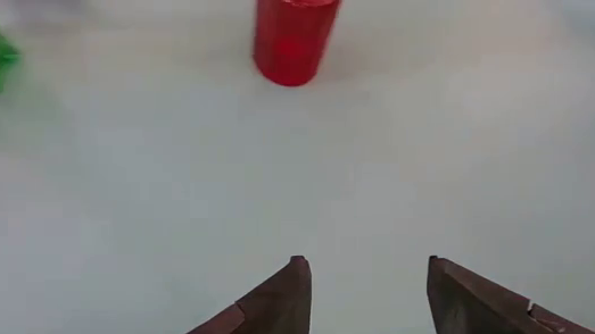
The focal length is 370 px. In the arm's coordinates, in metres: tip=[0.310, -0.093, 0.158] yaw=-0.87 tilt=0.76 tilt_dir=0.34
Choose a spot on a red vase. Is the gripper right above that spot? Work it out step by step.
Red vase: pixel (294, 23)
Where the gripper would land: (280, 311)
Gap right in the picture ≈ -0.013 m (as if seen from straight overhead; perspective puts the point's pixel right of the landing spot)
Gap up in the picture ≈ 0.181 m
Picture right, in the arm's axes = (cos(yaw), sin(yaw)) = (cos(-0.87), sin(-0.87)) = (0.645, -0.764)
Picture up, in the arm's axes = (-sin(yaw), cos(yaw)) = (0.764, 0.645)
Move = gap right × picture right + gap up × picture up = -0.013 × (0.645, -0.764) + 0.181 × (0.764, 0.645) = (0.130, 0.127) m
Target = tip + move = (0.310, -0.093) + (0.130, 0.127) = (0.440, 0.034) m
Length of the move = √(0.130² + 0.127²) = 0.182 m
Lined up (within 0.02 m)? 0.182 ≥ 0.02, so no
